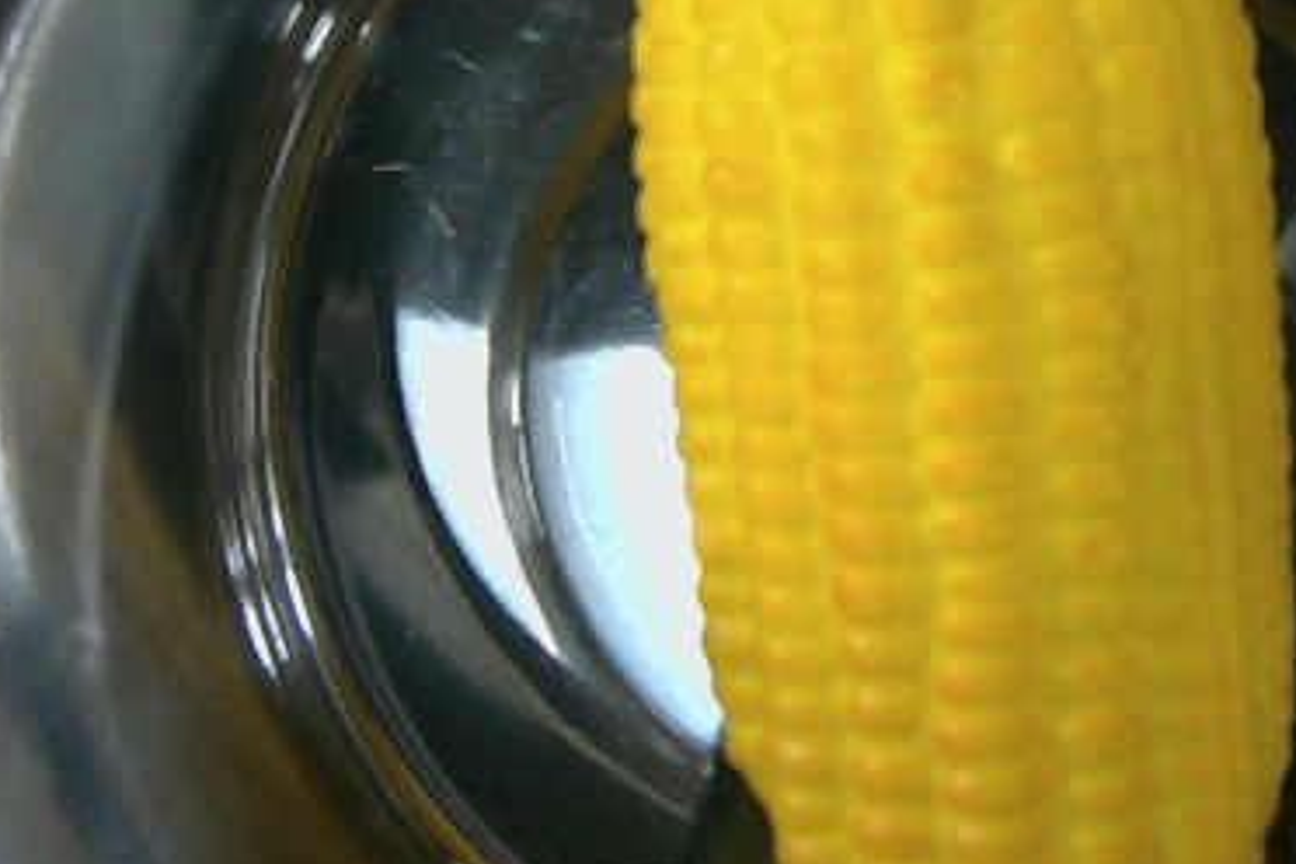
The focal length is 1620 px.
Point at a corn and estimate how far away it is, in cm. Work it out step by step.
Pixel: (963, 419)
Edge pixels: (682, 412), (1283, 374)
Apparent span = sqrt((1283 - 682)**2 + (412 - 374)**2) = 602 px
Actual span ~ 5.2 cm
Depth = focal length * actual span / apparent span = 1620 * 5.2 / 602 = 14.0 cm
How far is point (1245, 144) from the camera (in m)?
0.138
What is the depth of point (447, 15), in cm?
21.0
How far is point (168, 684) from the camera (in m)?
0.188
